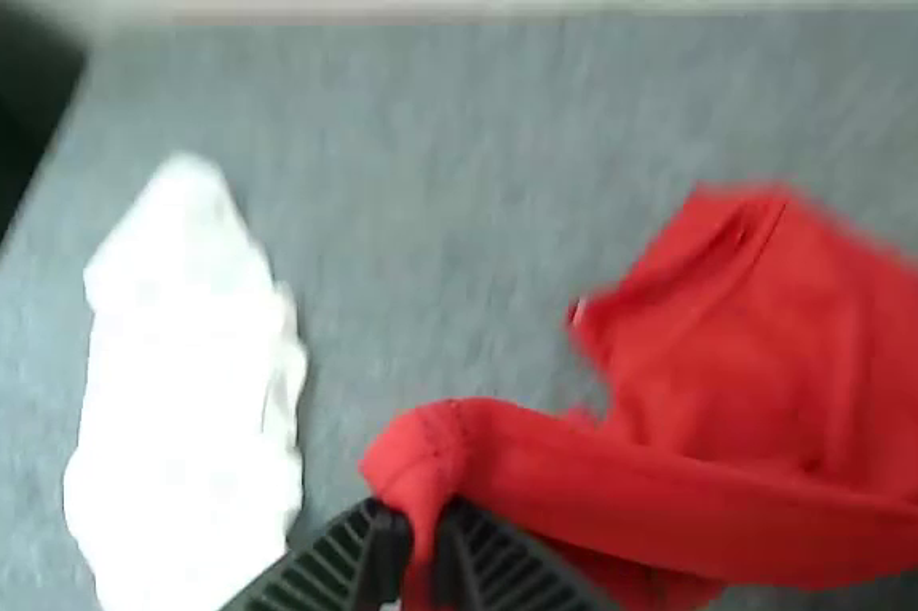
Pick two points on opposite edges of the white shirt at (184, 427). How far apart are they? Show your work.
Physical size ≈ 12.0 cm
Edges: (80, 424), (297, 432)
Size in the image = √((297 − 80)² + (432 − 424)²) = 217 px
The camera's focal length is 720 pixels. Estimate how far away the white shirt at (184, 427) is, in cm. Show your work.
Distance = focal length × physical size / size in the image = 720 × 12.0 / 217 = 39.8 cm
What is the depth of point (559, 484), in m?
0.141
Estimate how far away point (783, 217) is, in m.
0.325
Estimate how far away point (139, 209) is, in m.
0.459
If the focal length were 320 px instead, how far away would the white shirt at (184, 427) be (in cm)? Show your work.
Distance = focal length × physical size / size in the image = 320 × 12.0 / 217 = 17.7 cm
